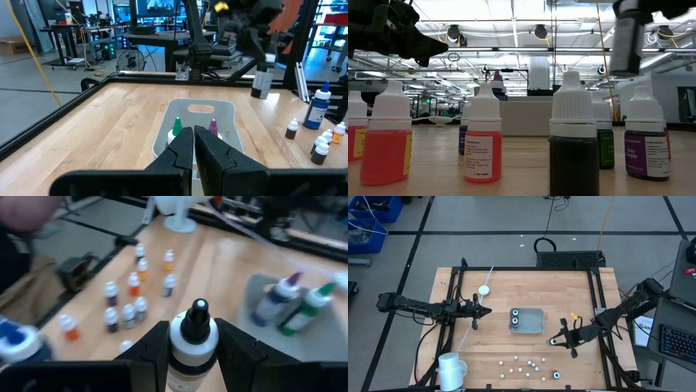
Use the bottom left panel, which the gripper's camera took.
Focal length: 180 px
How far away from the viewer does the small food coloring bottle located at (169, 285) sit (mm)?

334

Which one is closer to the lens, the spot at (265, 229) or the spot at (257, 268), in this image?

spot at (257, 268)

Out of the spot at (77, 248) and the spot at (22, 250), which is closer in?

spot at (22, 250)

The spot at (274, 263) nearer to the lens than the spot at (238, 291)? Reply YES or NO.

NO.

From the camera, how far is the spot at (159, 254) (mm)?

450

